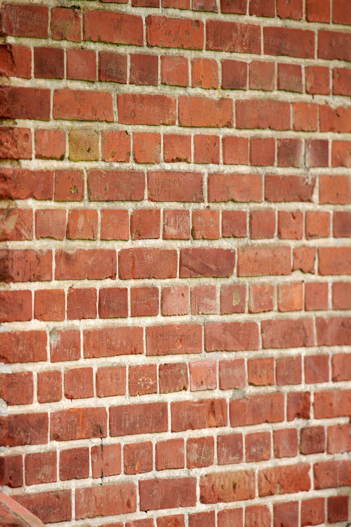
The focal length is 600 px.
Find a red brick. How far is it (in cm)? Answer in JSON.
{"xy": [85, 264], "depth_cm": 124.6}
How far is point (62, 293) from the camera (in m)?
1.238
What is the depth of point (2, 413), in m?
1.212
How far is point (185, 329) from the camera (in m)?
1.291
